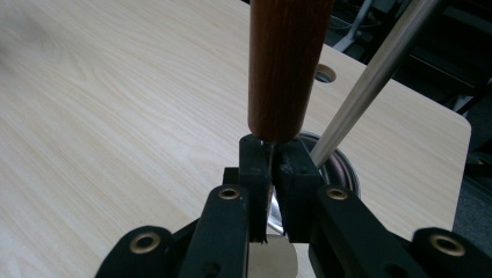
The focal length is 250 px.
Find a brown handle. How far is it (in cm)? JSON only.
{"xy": [289, 21], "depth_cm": 6.1}
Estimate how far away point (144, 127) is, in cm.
33.0
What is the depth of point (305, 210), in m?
0.079
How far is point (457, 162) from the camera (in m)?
0.366
